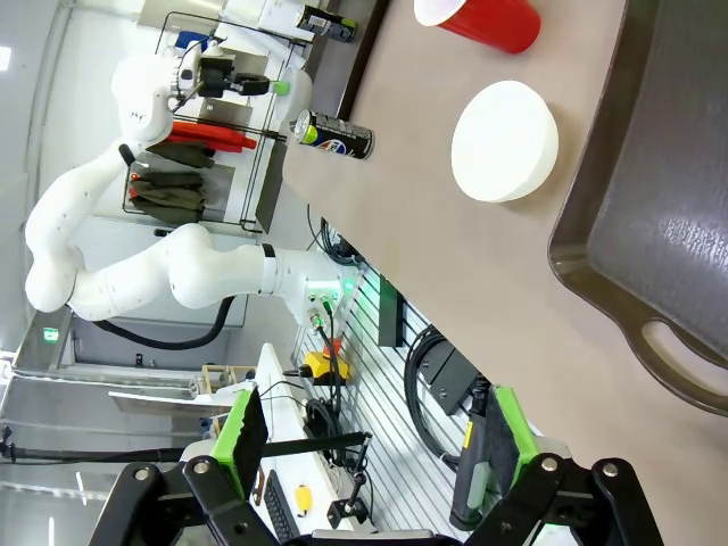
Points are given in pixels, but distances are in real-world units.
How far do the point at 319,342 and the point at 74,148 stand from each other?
132.96 inches

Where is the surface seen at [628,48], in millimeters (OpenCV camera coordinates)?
(206, -186, 244)

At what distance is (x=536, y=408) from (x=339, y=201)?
1.624 ft

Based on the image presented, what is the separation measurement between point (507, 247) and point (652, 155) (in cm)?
16.6

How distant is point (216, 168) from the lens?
361.1cm

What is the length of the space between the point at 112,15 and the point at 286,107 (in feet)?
10.29

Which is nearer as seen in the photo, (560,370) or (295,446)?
(560,370)

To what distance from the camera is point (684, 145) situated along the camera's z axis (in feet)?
0.74

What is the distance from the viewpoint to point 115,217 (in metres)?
3.47

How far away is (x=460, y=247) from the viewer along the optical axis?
0.44 meters

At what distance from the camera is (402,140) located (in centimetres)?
55.4

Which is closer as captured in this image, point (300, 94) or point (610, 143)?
point (610, 143)

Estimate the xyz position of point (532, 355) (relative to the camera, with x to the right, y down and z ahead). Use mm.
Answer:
(145, 65, 343)

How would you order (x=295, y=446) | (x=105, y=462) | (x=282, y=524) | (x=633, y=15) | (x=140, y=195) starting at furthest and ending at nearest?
(x=140, y=195) > (x=282, y=524) > (x=295, y=446) > (x=105, y=462) > (x=633, y=15)

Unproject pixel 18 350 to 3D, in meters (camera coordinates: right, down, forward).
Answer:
(-3.664, 0.717, 3.151)

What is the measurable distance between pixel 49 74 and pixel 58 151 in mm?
719

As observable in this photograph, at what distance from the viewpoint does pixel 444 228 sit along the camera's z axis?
46.4 cm

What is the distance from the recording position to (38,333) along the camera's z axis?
352.2cm

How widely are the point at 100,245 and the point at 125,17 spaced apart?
220.9 cm

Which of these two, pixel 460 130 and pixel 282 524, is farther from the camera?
pixel 282 524

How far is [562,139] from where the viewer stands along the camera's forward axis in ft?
1.08

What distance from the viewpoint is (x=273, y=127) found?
11.769ft

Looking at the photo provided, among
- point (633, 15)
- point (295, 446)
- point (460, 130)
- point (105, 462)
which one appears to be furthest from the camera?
point (295, 446)
